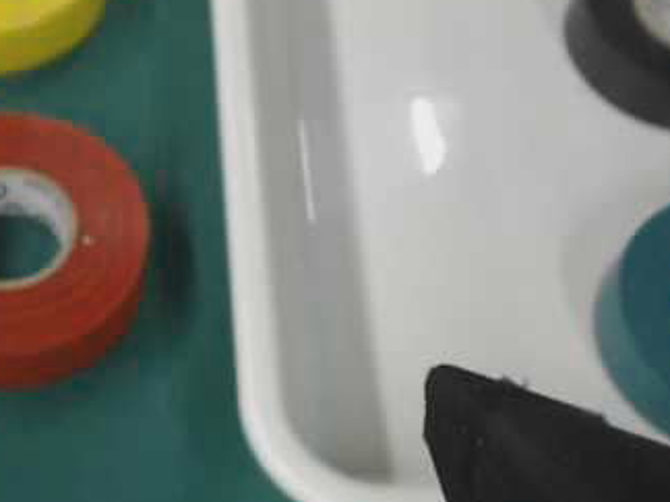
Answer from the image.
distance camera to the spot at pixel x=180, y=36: 15.7 in
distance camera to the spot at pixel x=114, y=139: 14.8 in
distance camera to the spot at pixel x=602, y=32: 15.8 in
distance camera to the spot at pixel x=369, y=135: 15.3 in
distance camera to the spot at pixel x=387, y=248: 14.6 in
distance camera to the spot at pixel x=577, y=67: 16.3 in
